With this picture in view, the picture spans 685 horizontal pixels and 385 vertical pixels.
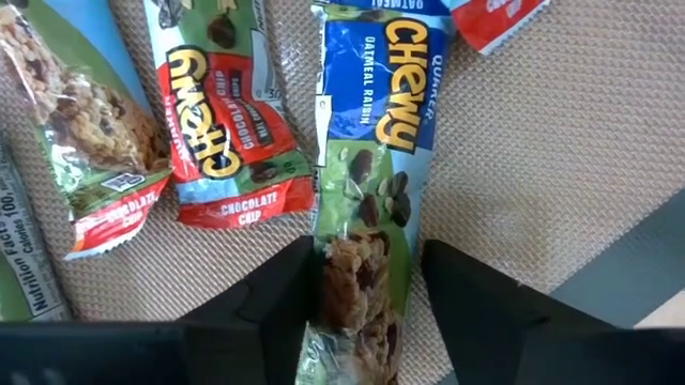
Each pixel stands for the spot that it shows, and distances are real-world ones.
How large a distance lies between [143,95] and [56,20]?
0.03m

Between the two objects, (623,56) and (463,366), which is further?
(623,56)

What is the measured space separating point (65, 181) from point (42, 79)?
28 millimetres

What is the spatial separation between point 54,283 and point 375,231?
11.3cm

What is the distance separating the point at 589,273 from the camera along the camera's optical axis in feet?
0.37

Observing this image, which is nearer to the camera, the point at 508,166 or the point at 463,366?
the point at 463,366

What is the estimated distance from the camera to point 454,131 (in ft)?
0.36

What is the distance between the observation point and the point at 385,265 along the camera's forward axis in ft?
0.32

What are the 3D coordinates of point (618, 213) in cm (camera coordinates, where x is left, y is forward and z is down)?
(-8.8, 11.1, 0.6)

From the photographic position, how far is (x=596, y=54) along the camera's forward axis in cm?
10.7

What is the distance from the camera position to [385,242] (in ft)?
0.32

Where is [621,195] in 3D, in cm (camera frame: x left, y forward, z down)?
(-8.9, 11.0, 0.0)

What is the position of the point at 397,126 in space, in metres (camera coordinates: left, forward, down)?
(-0.014, 0.093, -0.019)

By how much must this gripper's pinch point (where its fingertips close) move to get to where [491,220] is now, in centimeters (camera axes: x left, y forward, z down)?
(-3.8, 0.3, -1.1)

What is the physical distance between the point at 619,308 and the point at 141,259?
0.16m

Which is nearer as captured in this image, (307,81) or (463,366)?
(463,366)

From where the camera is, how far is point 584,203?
4.37 inches

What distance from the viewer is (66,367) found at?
0.03 meters

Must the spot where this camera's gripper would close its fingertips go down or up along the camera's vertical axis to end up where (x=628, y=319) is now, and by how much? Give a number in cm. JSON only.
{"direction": "down", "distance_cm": 2.2}

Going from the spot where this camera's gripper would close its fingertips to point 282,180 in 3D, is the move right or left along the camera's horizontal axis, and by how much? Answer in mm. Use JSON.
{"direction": "left", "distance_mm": 28}

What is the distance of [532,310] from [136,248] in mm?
120

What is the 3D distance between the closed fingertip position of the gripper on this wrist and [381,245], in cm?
1.4

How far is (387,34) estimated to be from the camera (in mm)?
91

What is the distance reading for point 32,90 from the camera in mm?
94

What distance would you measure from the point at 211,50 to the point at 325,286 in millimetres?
72
